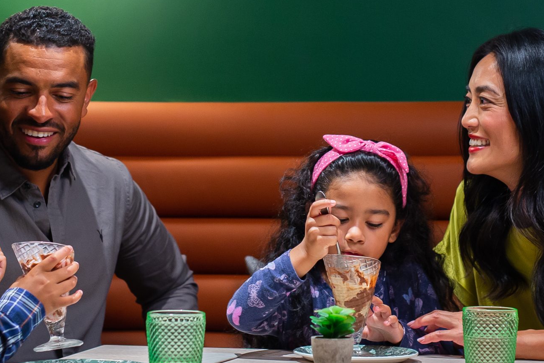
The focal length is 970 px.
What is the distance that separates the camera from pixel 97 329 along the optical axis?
2893mm

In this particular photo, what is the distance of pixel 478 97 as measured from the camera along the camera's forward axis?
2.65 metres

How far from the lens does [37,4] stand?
3.96 m

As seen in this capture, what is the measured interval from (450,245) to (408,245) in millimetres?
126

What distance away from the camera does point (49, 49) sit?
9.24 ft

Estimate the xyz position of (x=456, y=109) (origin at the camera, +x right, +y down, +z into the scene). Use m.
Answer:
(0.63, -0.25, 3.33)

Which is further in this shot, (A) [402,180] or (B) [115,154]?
(B) [115,154]

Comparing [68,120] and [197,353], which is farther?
[68,120]

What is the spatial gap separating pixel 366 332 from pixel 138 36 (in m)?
1.93

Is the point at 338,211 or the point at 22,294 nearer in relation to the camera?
the point at 22,294

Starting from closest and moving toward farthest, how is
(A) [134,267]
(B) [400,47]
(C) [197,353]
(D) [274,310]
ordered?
(C) [197,353] → (D) [274,310] → (A) [134,267] → (B) [400,47]

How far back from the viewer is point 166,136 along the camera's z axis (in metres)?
3.45

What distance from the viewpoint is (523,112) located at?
101 inches

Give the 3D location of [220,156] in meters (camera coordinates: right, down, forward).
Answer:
(-0.19, -0.09, 3.45)

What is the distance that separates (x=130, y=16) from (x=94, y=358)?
1978mm

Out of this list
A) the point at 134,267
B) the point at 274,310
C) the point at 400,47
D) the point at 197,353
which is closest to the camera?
the point at 197,353

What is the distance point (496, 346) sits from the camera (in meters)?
1.96

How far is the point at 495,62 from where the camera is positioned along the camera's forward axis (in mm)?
2631

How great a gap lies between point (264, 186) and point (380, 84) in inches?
26.7

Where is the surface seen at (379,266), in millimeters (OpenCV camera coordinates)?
(265, 210, 2403)

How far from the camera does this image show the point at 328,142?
2915 millimetres

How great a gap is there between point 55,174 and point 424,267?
1122 mm

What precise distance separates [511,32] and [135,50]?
1625 mm
